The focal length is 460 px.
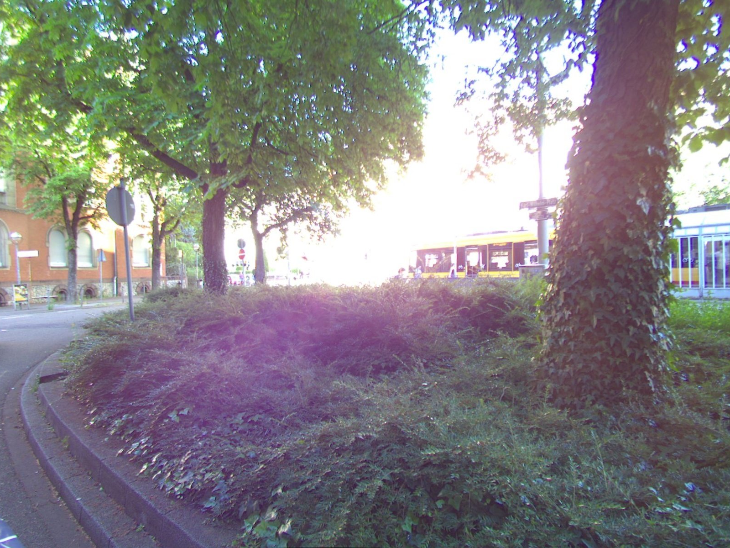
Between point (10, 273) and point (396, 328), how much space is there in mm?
27543

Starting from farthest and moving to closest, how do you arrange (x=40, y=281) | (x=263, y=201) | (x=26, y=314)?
(x=40, y=281)
(x=26, y=314)
(x=263, y=201)

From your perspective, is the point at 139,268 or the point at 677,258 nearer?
the point at 677,258

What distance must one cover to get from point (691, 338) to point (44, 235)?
31.7 meters

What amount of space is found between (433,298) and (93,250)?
1202 inches

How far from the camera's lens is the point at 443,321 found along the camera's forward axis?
5.14 meters

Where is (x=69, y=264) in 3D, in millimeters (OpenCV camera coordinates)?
(-16613, -530, 24383)

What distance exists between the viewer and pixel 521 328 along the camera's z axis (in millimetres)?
6108

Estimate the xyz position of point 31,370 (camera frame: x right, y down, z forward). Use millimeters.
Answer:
(-5645, 1584, 7324)

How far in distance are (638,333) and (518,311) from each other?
2.60 meters

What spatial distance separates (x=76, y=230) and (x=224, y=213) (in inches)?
648

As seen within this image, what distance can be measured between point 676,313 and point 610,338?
44cm

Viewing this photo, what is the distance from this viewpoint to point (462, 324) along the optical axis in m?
6.12

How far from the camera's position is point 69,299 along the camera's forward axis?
79.8 feet

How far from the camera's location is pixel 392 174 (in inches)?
408

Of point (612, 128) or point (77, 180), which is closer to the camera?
point (612, 128)

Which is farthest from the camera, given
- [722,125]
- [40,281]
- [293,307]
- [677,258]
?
[40,281]

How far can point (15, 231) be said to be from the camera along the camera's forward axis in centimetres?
2418

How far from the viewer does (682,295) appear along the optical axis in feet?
10.5

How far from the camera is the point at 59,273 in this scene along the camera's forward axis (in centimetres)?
2720

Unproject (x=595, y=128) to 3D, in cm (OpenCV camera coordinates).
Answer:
(162, -100, 335)

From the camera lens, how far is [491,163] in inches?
361

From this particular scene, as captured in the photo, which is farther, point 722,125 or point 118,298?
point 118,298
